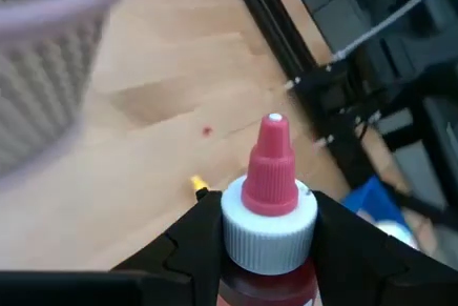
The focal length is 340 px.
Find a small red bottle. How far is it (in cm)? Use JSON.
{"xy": [268, 201], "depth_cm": 8.5}
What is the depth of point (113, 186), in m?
0.335
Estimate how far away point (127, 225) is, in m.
0.329
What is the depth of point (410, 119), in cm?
79.6
